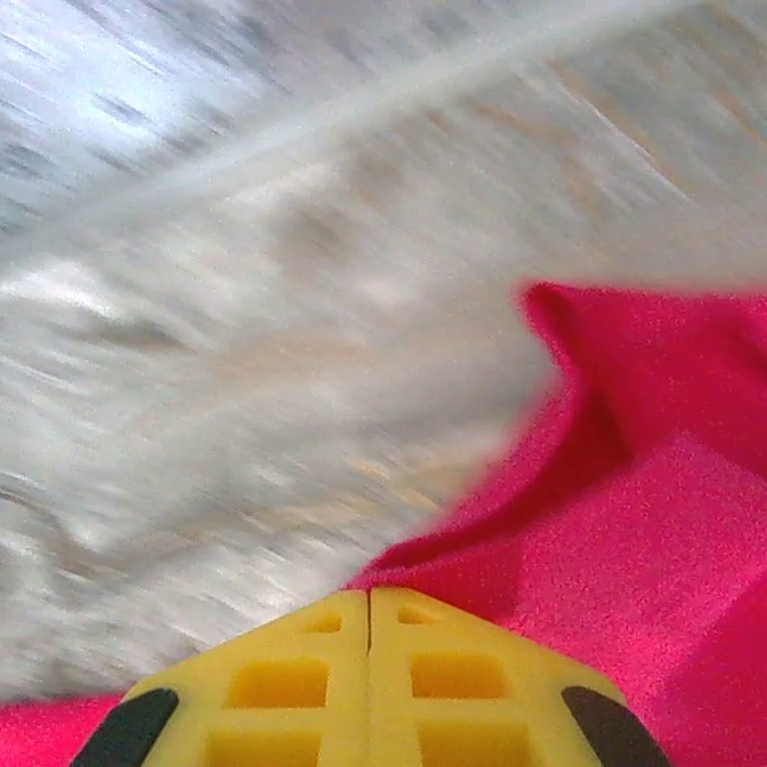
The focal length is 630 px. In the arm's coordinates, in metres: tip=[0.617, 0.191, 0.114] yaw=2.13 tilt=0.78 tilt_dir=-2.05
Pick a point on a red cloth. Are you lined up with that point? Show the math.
Red cloth: pixel (670, 531)
Where the gripper would land if it went straight down: (484, 581)
Gap right in the image ≈ 0.040 m
Gap up in the image ≈ 0.011 m
Image right, in the arm's axes = (cos(yaw), sin(yaw)) = (cos(2.13), sin(2.13)) = (-0.531, 0.848)
Image up, in the arm's axes = (-sin(yaw), cos(yaw)) = (-0.848, -0.531)
Move = gap right × image right + gap up × image up = 0.040 × (-0.531, 0.848) + 0.011 × (-0.848, -0.531) = (-0.031, 0.028) m
New position = tip + move = (0.617, 0.191) + (-0.031, 0.028) = (0.586, 0.219) m
Length of the move = √((-0.031)² + 0.028²) = 0.042 m
Lined up (within 0.02 m)? 0.042 ≥ 0.02, so no
